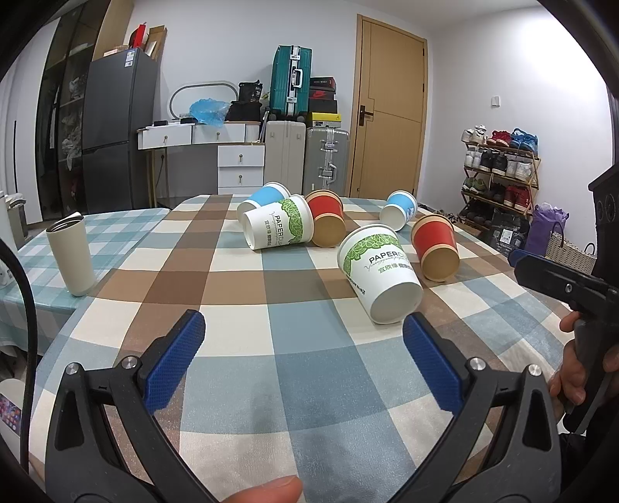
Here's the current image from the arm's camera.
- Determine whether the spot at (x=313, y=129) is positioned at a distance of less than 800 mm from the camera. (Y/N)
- N
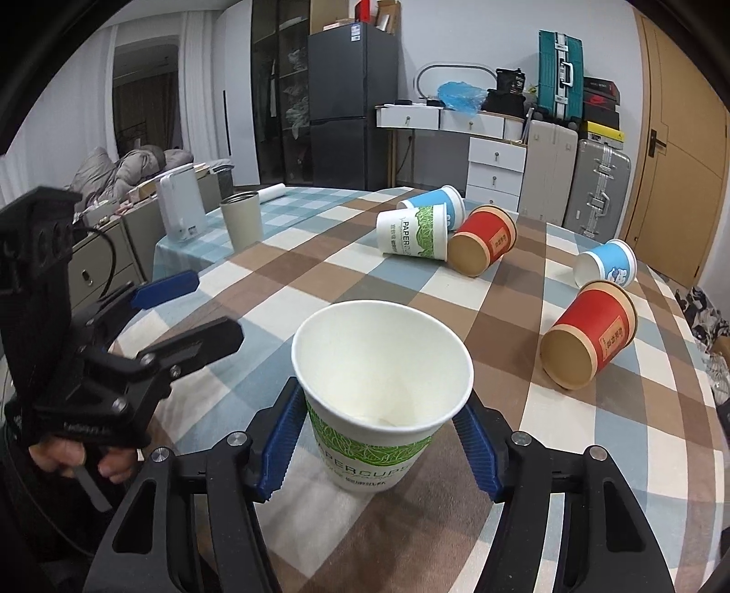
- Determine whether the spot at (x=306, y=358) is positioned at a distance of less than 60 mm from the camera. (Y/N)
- N
